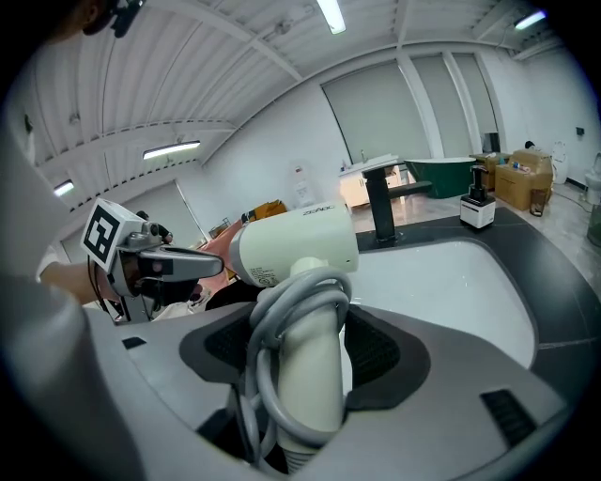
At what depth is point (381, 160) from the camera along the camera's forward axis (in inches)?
80.67

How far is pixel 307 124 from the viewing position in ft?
7.998

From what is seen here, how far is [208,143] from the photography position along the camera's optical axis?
123.16 inches

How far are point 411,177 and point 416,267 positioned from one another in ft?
9.476

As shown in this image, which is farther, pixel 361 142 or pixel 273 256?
pixel 361 142

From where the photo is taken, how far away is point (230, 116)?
2.472 m

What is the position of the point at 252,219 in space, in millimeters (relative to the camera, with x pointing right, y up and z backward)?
(-1426, 442, -3929)

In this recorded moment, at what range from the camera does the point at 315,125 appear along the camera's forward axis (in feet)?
7.868

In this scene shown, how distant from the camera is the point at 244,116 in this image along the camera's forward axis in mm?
2557

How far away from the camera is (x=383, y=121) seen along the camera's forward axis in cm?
198.7

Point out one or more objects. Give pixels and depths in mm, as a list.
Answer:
- hair dryer (301, 249): 101 mm

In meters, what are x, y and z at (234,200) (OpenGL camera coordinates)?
(-2.079, 1.051, -4.072)

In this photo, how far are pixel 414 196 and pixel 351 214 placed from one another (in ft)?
3.998

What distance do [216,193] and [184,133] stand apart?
240.4 centimetres

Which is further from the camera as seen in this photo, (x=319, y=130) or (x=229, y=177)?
(x=229, y=177)

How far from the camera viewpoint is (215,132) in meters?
2.822

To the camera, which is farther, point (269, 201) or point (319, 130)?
point (269, 201)

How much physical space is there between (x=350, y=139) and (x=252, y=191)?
2.721m
